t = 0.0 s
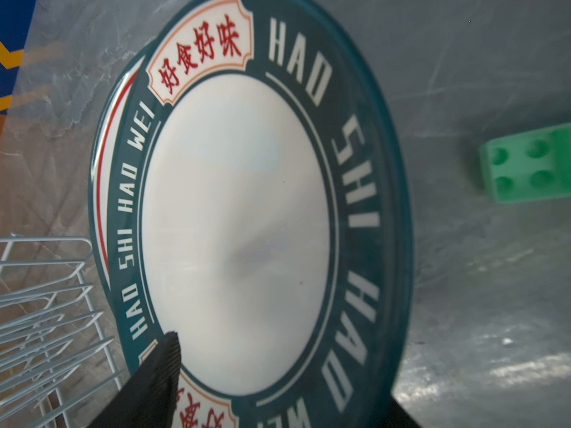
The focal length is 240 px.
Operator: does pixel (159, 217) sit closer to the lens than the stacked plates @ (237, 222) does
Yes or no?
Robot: No
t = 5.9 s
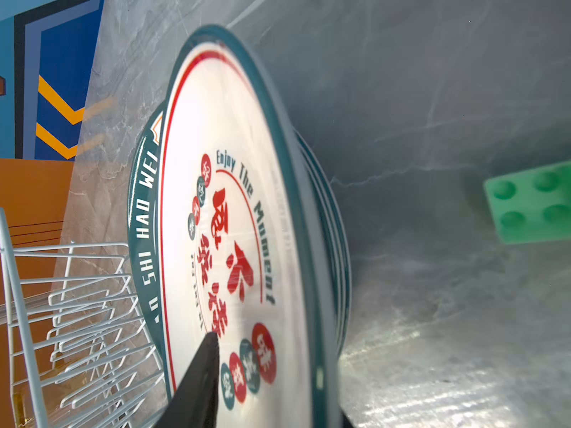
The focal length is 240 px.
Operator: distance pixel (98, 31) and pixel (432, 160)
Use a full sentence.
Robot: As the crow flies, pixel (98, 31) to pixel (432, 160) is 41.7 centimeters.
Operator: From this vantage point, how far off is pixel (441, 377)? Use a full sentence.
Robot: Measured from the camera, pixel (441, 377) is 11.6 centimeters away.
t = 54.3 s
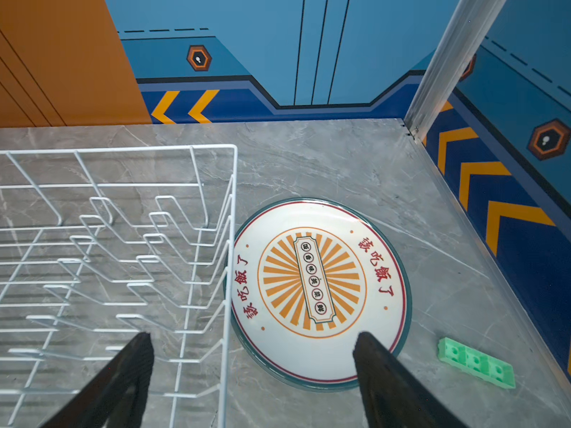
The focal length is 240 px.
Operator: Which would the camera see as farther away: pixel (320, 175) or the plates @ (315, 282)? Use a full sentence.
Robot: Ranking pixel (320, 175) and the plates @ (315, 282) by depth, the farther comes out as pixel (320, 175).
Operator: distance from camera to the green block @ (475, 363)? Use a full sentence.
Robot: From the viewpoint of this photo, the green block @ (475, 363) is 27.7 centimeters away.
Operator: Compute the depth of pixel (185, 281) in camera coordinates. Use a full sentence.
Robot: The distance between the lens and pixel (185, 281) is 30.5 centimeters.
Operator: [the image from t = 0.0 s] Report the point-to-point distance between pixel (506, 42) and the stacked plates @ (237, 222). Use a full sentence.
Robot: The 3D distance between pixel (506, 42) and the stacked plates @ (237, 222) comes to 12.9 centimeters.
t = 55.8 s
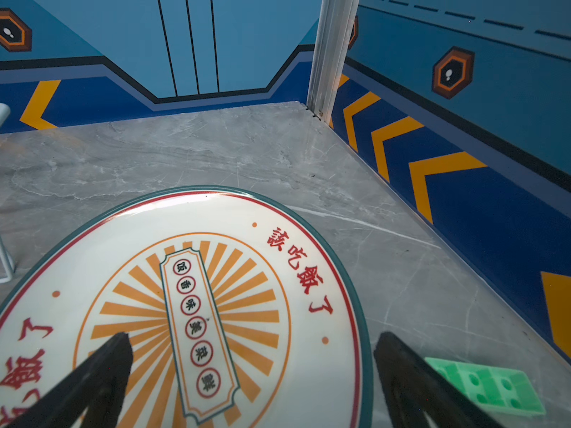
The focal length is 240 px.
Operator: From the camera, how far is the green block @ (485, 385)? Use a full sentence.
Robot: From the viewpoint of this photo, the green block @ (485, 385) is 16.6 centimeters away.
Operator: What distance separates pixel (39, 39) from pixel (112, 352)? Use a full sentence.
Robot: The distance of pixel (39, 39) from pixel (112, 352) is about 42.1 centimeters.
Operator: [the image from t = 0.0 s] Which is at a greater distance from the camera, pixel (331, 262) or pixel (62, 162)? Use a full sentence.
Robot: Of pixel (331, 262) and pixel (62, 162), the one farther from the camera is pixel (62, 162).
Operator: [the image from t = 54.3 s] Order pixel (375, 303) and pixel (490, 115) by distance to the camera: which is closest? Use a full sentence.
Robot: In the comparison between pixel (375, 303) and pixel (490, 115), the closer to the camera is pixel (375, 303).
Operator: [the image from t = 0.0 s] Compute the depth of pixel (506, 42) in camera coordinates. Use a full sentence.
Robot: Pixel (506, 42) sits 9.6 centimeters from the camera.
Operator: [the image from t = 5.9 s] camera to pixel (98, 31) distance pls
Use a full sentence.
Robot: Pixel (98, 31) has a depth from the camera of 28.9 centimeters.
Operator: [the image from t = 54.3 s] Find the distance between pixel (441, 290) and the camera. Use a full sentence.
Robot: The estimated depth of pixel (441, 290) from the camera is 32.9 centimeters.
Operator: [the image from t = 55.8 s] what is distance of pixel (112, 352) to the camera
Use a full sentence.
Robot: The range from the camera to pixel (112, 352) is 7.5 centimeters.
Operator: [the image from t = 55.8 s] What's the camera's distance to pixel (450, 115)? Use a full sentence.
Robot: As far as I can tell, pixel (450, 115) is 29.0 centimeters from the camera.
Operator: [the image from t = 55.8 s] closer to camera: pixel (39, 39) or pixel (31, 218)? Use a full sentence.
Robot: Pixel (39, 39) and pixel (31, 218) differ in depth, and the closer of them is pixel (31, 218).
